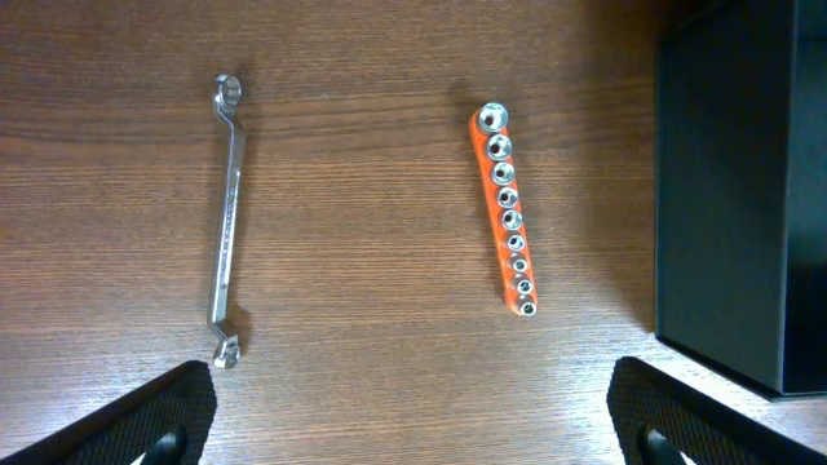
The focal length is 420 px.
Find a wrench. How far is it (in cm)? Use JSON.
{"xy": [228, 94], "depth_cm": 22.7}
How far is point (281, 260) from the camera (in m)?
0.24
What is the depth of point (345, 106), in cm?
24.0
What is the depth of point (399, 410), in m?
0.26
